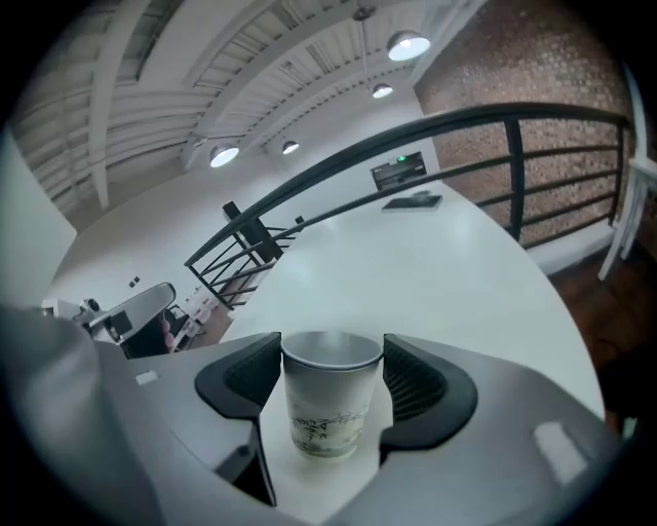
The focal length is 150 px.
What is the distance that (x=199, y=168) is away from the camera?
283.0 cm

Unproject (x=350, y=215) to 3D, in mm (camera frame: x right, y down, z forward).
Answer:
(75, -169, 574)

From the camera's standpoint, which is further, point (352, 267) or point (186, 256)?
point (186, 256)

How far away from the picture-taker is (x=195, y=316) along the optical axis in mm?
2139

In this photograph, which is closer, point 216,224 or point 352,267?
point 352,267

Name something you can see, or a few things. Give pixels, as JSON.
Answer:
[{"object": "white paper cup", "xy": [330, 402]}]

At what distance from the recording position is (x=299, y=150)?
16.190ft

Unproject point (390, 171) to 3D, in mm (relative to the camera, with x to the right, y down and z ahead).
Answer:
(2194, -3251, 5029)

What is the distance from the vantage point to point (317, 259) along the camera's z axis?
0.405m

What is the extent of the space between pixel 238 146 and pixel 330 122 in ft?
9.938

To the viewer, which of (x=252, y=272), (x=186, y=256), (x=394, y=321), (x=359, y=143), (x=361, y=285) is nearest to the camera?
(x=394, y=321)

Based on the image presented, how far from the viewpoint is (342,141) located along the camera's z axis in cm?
452.7

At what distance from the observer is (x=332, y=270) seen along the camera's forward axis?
33.3 cm

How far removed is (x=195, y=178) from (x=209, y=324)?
10.853ft

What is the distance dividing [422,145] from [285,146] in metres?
4.536

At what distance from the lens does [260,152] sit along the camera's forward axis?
480.2 centimetres

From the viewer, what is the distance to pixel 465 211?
260 mm

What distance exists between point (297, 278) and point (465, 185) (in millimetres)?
5129
